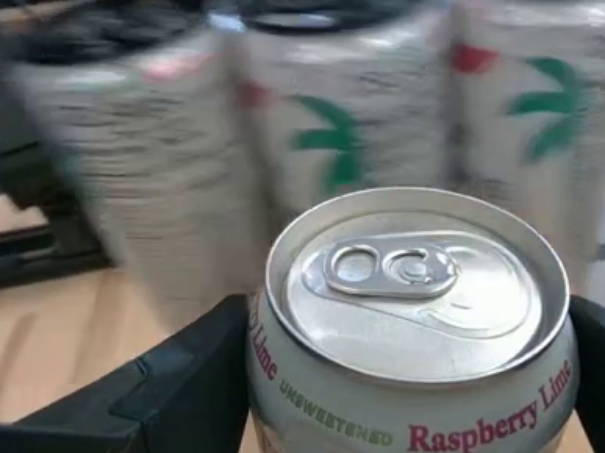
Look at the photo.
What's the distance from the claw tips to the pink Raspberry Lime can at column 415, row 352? My estimate: 3.0 centimetres.
